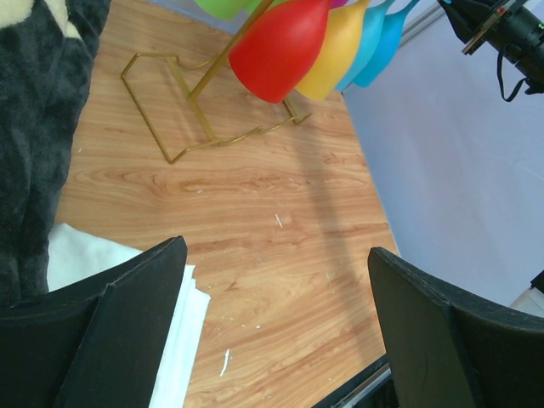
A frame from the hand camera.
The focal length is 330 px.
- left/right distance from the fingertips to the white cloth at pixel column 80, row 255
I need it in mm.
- Maybe 212 mm left.
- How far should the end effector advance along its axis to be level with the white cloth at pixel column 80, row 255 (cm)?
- Around 10.0 cm to go.
